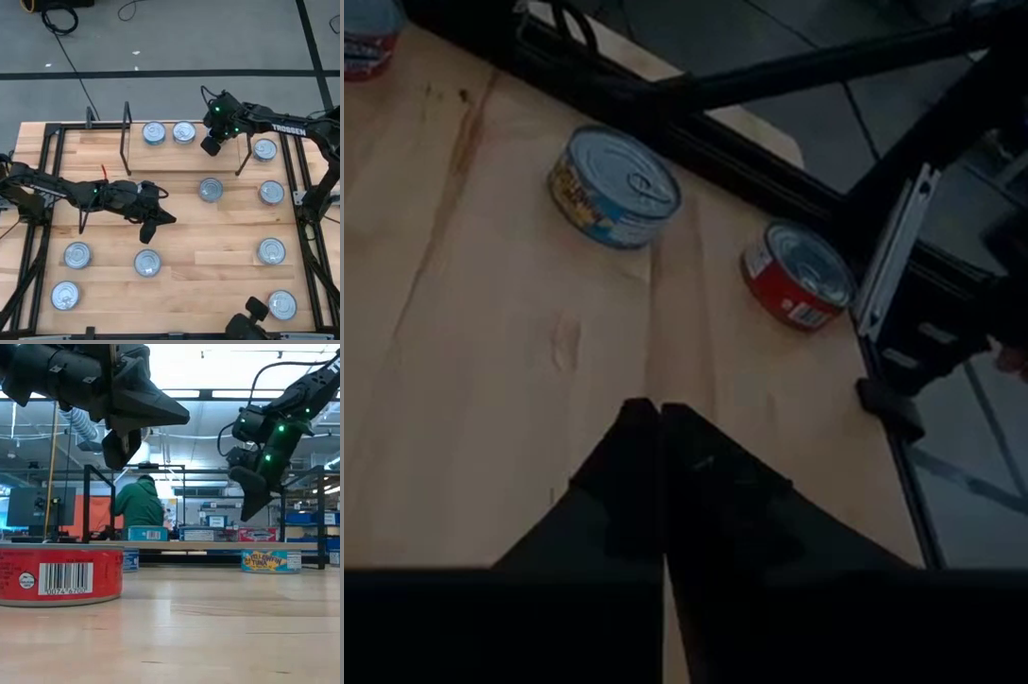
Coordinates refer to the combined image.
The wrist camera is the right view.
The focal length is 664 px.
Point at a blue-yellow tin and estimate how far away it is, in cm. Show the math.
Position in the image: (614, 185)
Edges: (561, 154), (664, 223)
Size in the image = sqrt((664 - 561)^2 + (223 - 154)^2) = 124 px
True size: about 7.9 cm
Depth = focal length * true size / size in the image = 664 * 7.9 / 124 = 42.3 cm
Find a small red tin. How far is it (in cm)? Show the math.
Position in the image: (798, 276)
Edges: (759, 239), (836, 315)
Size in the image = sqrt((836 - 759)^2 + (315 - 239)^2) = 108 px
True size: about 7.8 cm
Depth = focal length * true size / size in the image = 664 * 7.8 / 108 = 48.0 cm
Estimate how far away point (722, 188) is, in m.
0.567
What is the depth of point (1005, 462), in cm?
239.5
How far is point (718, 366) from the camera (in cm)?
41.2
